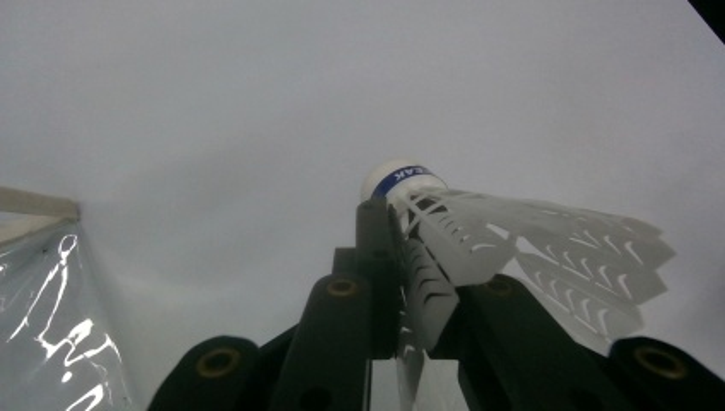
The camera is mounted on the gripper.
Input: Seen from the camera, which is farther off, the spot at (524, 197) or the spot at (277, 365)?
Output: spot at (524, 197)
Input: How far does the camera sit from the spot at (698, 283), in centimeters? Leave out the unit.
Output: 27.8
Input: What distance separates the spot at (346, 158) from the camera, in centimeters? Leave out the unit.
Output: 24.3
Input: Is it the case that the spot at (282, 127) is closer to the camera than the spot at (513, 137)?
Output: Yes
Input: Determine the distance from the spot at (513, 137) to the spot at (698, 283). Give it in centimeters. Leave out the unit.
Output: 17.7
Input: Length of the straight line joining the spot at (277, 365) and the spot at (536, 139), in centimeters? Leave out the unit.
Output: 27.6
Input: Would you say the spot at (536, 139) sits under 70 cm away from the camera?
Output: Yes
